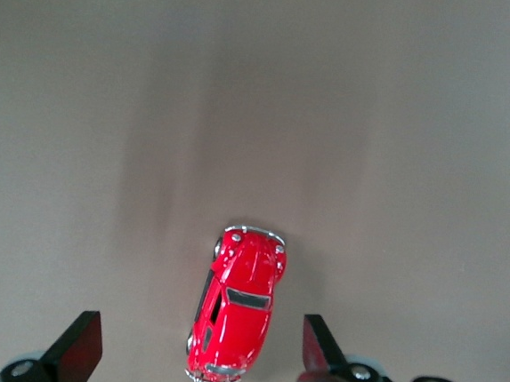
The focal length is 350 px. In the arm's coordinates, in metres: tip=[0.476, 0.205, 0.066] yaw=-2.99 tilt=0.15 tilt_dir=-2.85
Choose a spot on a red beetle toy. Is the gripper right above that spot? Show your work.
Red beetle toy: at (236, 306)
Where the gripper would land: (196, 277)
Error right in the picture ≈ 0.021 m
Error up in the picture ≈ -0.007 m
Picture right, in the arm's axes = (cos(yaw), sin(yaw)) = (cos(-2.99), sin(-2.99)) = (-0.989, -0.151)
Picture up, in the arm's axes = (-sin(yaw), cos(yaw)) = (0.151, -0.989)
Move = error right × picture right + error up × picture up = 0.021 × (-0.989, -0.151) + (-0.007) × (0.151, -0.989) = (-0.022, 0.004) m
Goal = tip + move = (0.476, 0.205) + (-0.022, 0.004) = (0.454, 0.209) m
Distance to move = √((-0.022)² + 0.004²) = 0.022 m
Lined up (within 0.02 m)? 0.022 ≥ 0.02, so no
